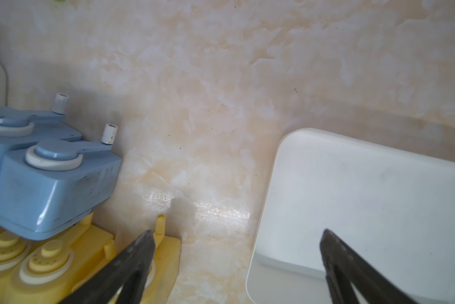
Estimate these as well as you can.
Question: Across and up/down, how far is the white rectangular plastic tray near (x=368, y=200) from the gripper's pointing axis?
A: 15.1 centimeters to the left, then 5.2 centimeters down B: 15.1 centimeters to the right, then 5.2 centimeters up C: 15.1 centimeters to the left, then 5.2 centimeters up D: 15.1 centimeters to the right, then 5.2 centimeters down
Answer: D

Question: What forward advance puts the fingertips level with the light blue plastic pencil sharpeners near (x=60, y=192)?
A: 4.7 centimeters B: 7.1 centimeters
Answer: A

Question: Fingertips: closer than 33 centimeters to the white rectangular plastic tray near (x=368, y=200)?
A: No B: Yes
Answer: B

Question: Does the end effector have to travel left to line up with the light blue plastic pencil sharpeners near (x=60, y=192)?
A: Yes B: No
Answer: A

